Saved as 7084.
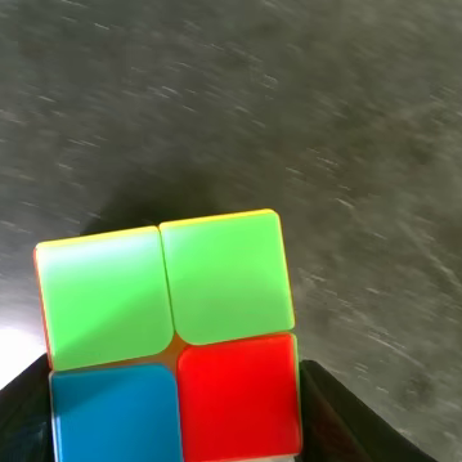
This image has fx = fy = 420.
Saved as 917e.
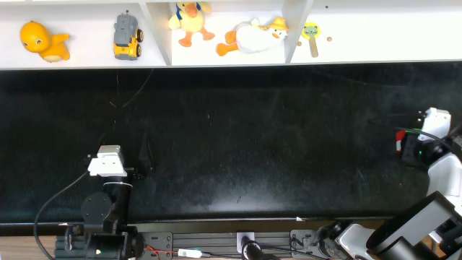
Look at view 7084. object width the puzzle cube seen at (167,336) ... 1.0 inches
